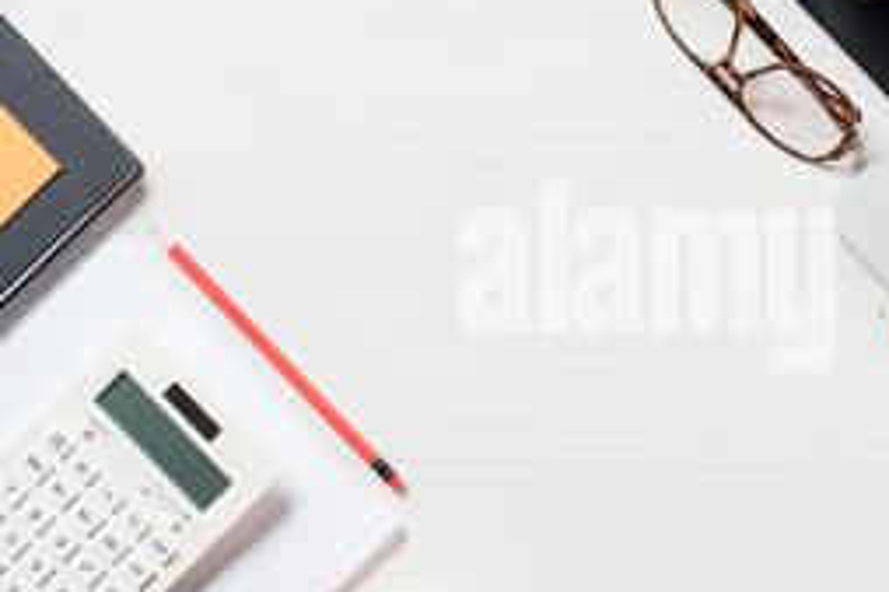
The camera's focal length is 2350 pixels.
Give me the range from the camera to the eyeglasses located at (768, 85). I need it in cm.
125.0 centimetres
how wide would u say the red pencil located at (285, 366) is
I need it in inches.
0.3 inches
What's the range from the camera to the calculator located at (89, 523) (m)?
1.216 metres
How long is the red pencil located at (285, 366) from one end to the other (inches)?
7.3 inches
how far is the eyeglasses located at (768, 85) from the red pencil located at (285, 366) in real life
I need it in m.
0.297 metres
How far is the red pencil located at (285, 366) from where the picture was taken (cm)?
124.8 centimetres
